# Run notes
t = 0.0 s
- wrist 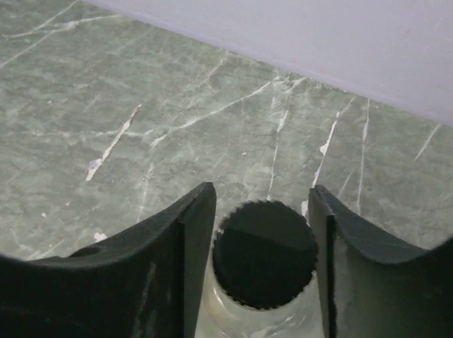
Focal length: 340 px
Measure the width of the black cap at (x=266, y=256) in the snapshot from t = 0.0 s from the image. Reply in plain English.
Around 2.7 cm across.
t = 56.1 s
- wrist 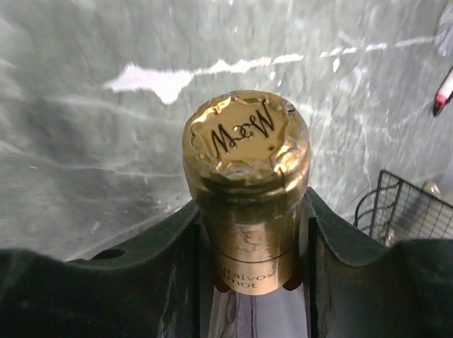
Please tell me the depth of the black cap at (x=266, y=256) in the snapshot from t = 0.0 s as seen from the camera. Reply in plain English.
Its depth is about 8.7 cm.
